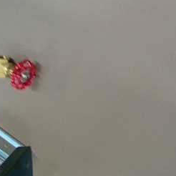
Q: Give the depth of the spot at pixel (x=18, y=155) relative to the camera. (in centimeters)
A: 14.8 centimeters
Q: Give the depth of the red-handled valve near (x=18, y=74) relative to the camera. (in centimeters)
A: 47.1 centimeters
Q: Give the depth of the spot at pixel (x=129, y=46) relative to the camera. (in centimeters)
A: 45.5 centimeters
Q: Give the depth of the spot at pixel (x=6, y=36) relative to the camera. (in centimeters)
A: 50.8 centimeters
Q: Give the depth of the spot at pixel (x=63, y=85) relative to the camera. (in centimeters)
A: 50.4 centimeters
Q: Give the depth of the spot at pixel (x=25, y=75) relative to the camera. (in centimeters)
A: 48.1 centimeters
